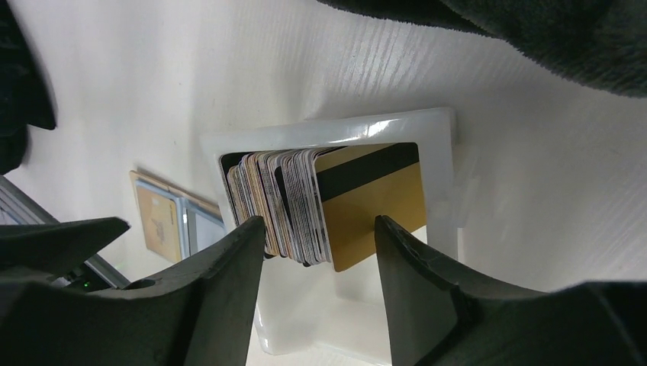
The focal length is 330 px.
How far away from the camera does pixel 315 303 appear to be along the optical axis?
244mm

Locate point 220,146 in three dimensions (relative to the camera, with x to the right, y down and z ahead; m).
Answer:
(-0.048, -0.018, 0.157)

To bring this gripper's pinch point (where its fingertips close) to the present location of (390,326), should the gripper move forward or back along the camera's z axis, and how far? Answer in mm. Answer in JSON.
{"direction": "back", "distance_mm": 31}

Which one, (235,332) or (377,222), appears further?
(377,222)

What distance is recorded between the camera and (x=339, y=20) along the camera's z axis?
0.187 metres

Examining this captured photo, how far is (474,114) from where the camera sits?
6.72 inches

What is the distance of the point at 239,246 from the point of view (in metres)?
0.104

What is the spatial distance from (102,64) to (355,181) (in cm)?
30.7

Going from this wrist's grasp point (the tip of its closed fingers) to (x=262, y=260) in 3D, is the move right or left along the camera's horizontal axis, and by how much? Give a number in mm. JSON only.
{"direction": "left", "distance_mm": 23}

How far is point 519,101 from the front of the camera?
6.24 inches

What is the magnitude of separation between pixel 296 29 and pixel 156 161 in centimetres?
20.7

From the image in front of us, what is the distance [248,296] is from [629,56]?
0.118 meters

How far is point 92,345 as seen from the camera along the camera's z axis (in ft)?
0.142

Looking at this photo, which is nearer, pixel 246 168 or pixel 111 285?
pixel 246 168

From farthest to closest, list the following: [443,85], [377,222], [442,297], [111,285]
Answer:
[111,285]
[443,85]
[377,222]
[442,297]

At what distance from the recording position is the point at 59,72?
35.7 cm

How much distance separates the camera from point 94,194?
0.424 metres

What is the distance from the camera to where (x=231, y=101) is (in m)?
0.250

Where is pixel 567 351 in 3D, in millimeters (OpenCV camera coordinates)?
(28, 19, 37)

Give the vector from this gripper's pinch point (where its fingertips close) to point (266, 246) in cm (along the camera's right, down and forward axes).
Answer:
(-2.6, 1.4, 1.5)

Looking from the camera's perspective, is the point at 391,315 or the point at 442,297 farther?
the point at 391,315

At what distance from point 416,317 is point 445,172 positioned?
0.053 meters

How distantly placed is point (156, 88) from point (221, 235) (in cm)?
14.2

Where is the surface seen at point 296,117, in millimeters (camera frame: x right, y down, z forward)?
(-17, -46, 226)

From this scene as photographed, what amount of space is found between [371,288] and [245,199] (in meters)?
0.135

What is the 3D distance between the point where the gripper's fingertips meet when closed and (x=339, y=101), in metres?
0.089

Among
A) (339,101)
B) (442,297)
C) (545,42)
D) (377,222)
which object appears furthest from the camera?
(339,101)
